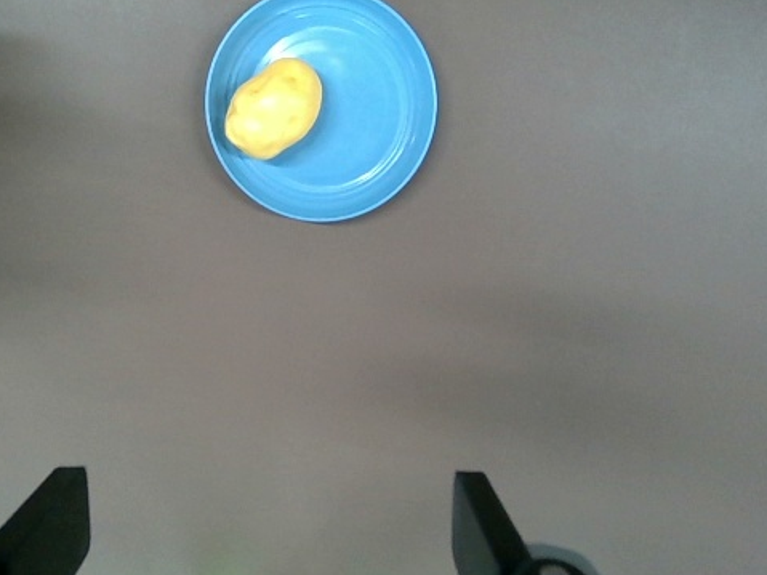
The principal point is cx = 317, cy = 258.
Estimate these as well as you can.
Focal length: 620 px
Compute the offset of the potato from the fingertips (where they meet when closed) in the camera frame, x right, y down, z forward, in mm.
(-23, -181, 339)
